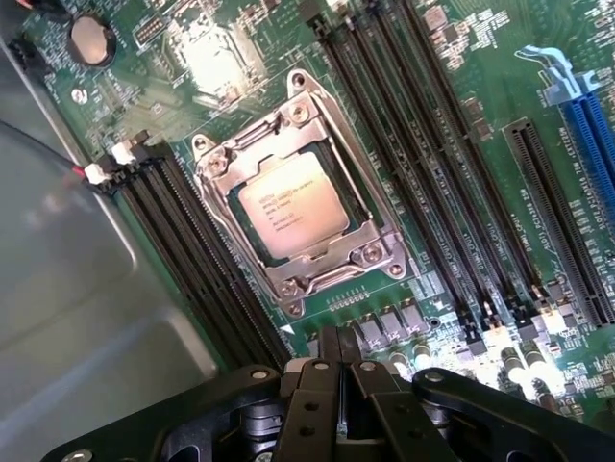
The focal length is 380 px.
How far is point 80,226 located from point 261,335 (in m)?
0.107

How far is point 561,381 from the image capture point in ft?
0.572

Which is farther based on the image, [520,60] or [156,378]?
[156,378]

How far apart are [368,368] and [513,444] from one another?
4.2 cm

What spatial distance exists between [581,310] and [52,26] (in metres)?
0.281

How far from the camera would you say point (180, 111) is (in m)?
0.182

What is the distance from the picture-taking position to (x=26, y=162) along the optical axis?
173mm

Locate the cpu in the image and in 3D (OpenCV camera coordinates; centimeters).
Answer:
(293,205), at (-0.6, -1.4, 17.3)

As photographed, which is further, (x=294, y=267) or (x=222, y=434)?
(x=294, y=267)

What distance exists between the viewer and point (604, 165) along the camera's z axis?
0.447ft

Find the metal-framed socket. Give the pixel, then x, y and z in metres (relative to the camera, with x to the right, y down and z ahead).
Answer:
(369,256), at (0.029, 0.010, 0.173)

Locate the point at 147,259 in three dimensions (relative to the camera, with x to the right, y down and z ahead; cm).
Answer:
(-8.9, 1.3, 21.1)

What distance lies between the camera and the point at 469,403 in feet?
0.297

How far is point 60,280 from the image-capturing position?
0.540ft

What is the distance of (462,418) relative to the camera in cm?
9.4

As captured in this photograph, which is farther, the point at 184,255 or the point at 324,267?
the point at 184,255

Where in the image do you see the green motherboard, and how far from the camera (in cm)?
[461,97], 15.1 cm

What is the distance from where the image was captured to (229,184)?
0.180 metres

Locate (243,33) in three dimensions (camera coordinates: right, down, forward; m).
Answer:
(-0.028, -0.088, 0.164)

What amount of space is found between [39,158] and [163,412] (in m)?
0.156
